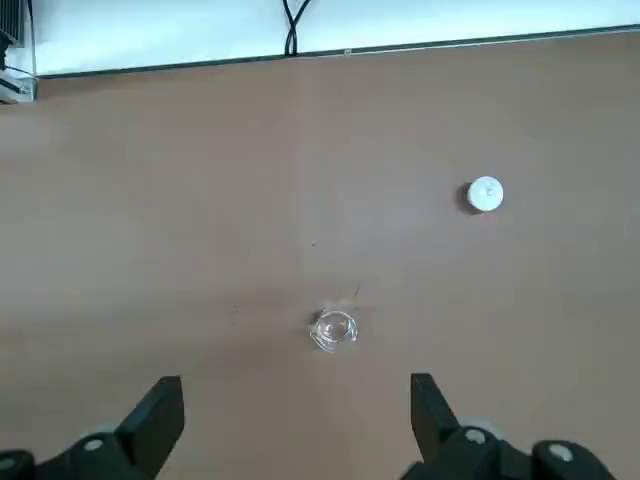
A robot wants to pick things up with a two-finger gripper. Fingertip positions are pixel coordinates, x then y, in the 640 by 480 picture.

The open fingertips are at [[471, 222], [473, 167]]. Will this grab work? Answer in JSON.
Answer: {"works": true}

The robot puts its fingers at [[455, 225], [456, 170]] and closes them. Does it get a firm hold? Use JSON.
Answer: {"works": false, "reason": "misses"}

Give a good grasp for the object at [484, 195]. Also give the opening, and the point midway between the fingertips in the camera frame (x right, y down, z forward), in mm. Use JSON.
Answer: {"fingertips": [[472, 174], [489, 216]], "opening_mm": 71, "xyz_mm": [248, -71, 600]}

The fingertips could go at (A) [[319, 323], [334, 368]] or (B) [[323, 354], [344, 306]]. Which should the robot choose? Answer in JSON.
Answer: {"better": "B", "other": "finger_hits_object"}

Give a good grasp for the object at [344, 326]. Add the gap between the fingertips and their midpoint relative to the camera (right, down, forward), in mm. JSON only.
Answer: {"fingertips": [[304, 329], [361, 326]], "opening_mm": 88, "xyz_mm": [18, 133, 598]}

